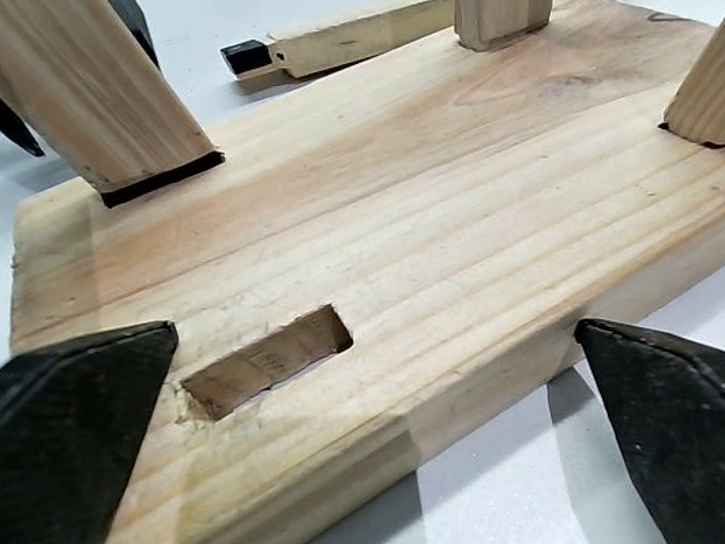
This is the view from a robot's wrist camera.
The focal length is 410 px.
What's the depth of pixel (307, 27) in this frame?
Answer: approximately 25.1 cm
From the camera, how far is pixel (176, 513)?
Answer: approximately 7.3 cm
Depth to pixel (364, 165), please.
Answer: approximately 14.2 cm
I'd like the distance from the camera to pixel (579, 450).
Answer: approximately 9.5 cm
